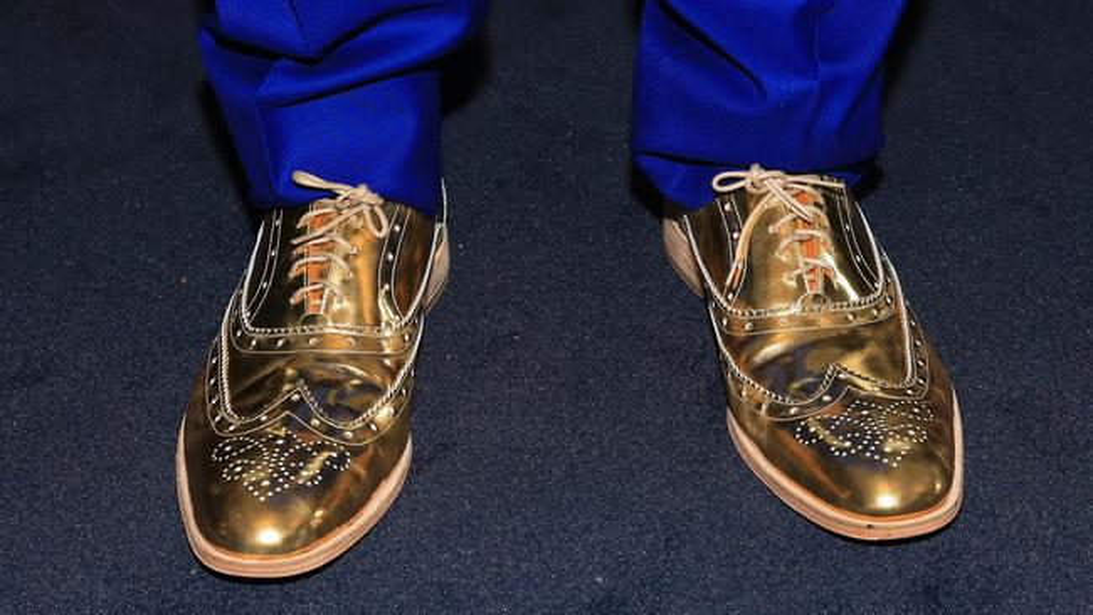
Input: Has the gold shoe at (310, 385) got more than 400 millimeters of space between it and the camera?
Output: yes
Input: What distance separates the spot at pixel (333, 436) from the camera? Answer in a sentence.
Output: Seen from the camera, the spot at pixel (333, 436) lies at a depth of 872 millimeters.
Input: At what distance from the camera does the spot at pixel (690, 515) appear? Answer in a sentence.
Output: The spot at pixel (690, 515) has a depth from the camera of 893 millimeters.
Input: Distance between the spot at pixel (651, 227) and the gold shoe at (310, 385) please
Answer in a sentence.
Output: Taking depth into account, the spot at pixel (651, 227) and the gold shoe at (310, 385) are 242 millimeters apart.
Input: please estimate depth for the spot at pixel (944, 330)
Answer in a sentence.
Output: The distance between the lens and the spot at pixel (944, 330) is 974 millimeters.
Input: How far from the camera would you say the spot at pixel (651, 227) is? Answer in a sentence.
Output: The spot at pixel (651, 227) lies at roughly 1035 millimeters from the camera.
